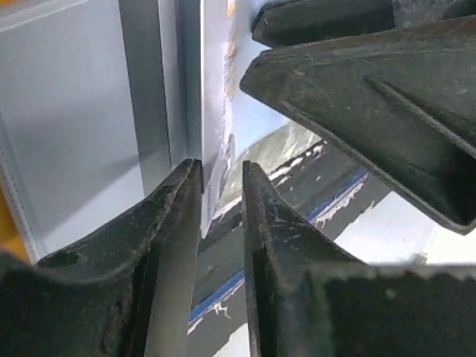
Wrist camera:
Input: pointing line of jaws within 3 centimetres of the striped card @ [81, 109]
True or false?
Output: false
